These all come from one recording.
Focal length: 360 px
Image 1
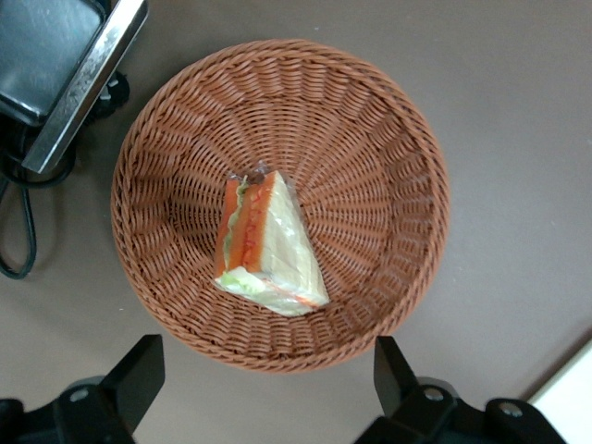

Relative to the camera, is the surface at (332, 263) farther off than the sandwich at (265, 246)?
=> yes
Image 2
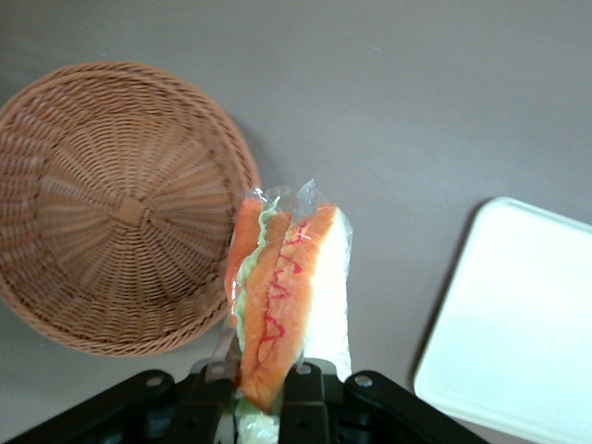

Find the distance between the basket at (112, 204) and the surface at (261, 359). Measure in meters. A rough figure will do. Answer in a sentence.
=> I'd say 0.34 m.
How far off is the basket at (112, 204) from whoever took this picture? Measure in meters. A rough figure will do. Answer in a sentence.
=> It's roughly 0.39 m from the lens.
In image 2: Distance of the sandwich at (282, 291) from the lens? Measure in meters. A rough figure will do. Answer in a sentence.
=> I'd estimate 0.13 m.
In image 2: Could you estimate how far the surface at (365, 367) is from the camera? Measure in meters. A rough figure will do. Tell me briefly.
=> Roughly 0.43 m from the viewpoint.
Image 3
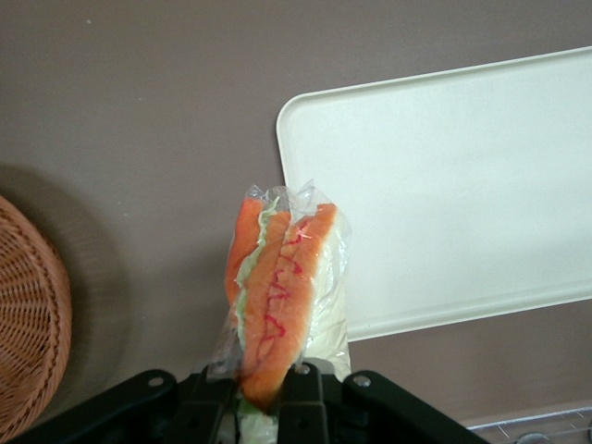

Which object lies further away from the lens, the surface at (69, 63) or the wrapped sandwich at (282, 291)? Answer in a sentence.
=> The surface at (69, 63) lies farther out.
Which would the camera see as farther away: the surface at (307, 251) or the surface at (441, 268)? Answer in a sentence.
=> The surface at (441, 268) lies farther out.
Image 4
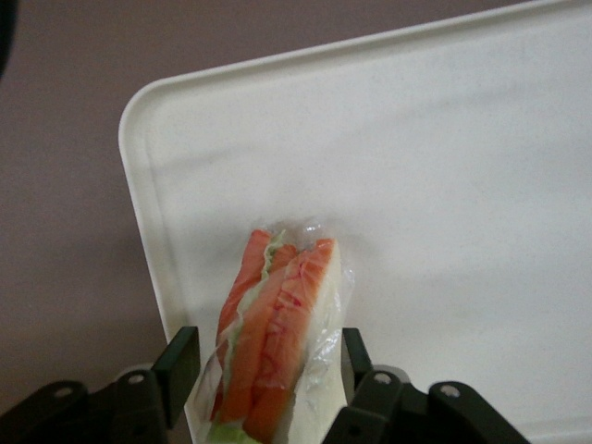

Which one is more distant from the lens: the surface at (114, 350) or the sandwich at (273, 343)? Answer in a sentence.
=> The surface at (114, 350) is the more distant one.
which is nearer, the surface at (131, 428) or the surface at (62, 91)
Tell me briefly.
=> The surface at (131, 428), by the look of it.
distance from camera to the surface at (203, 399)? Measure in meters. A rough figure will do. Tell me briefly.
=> Maybe 0.16 m.
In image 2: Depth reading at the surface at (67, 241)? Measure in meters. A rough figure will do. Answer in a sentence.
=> That's 0.39 m.
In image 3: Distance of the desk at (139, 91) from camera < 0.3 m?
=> no
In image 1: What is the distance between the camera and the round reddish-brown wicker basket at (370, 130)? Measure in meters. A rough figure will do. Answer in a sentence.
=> It's about 0.33 m away.
